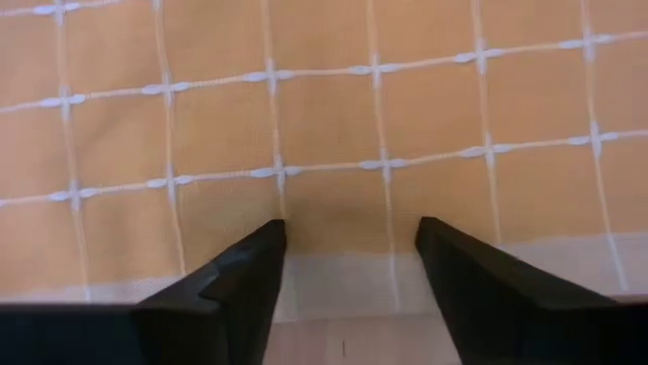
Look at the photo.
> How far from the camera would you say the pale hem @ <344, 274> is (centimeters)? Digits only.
10.9
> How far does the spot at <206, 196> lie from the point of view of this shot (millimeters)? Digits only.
108
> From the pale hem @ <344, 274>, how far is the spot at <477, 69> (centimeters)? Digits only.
7.9
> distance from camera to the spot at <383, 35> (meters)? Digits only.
0.105
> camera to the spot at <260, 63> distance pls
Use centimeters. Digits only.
10.6
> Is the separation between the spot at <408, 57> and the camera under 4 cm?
No.
